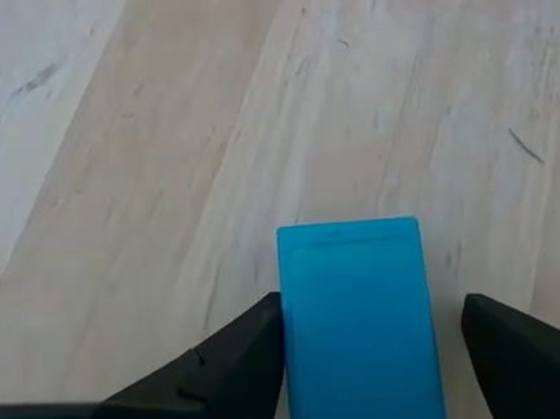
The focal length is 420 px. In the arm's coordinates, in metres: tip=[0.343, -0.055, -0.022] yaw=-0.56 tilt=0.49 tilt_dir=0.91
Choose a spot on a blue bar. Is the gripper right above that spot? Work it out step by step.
Blue bar: at (363, 338)
Spot straight below the gripper: (373, 309)
Offset right in the image ~ -0.005 m
Offset up in the image ~ -0.005 m
Image right, in the arm's axes = (cos(yaw), sin(yaw)) = (cos(-0.56), sin(-0.56)) = (0.847, -0.531)
Image up, in the arm's axes = (-sin(yaw), cos(yaw)) = (0.531, 0.847)
Move = offset right * image right + offset up * image up = -0.005 * (0.847, -0.531) + (-0.005) * (0.531, 0.847) = (-0.007, -0.002) m
Target = tip + move = (0.343, -0.055) + (-0.007, -0.002) = (0.336, -0.057) m
Distance to move = sqrt((-0.007)**2 + (-0.002)**2) = 0.007 m
Lined up (within 0.02 m)? 0.007 < 0.02, so yes
